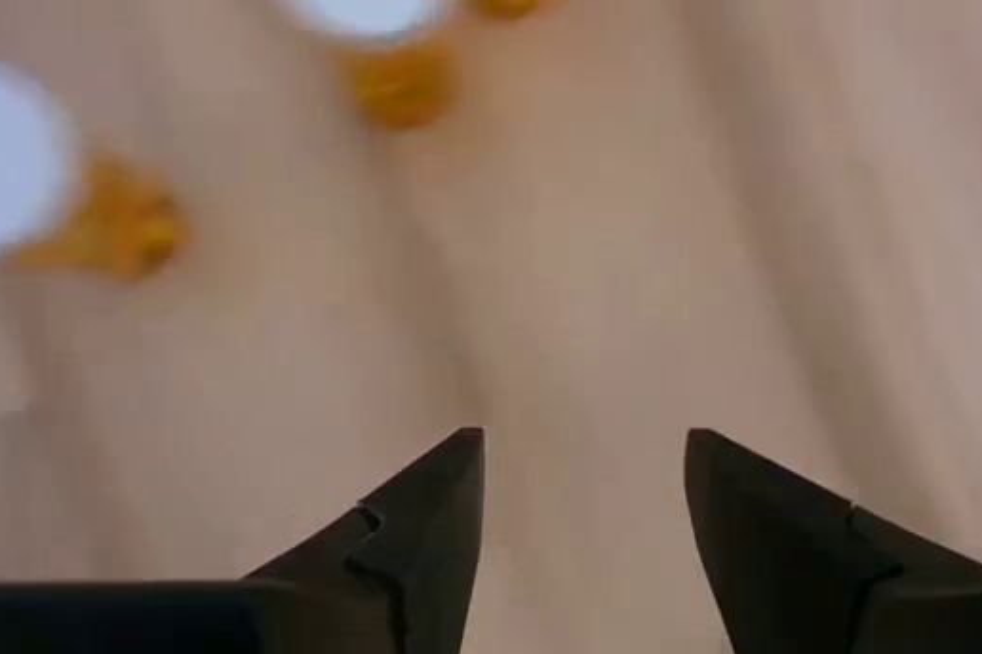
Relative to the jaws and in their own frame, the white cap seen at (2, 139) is 5.4 inches left, 2.0 inches up and 2.3 inches forward.
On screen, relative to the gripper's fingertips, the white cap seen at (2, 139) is higher.
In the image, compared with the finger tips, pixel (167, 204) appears higher.
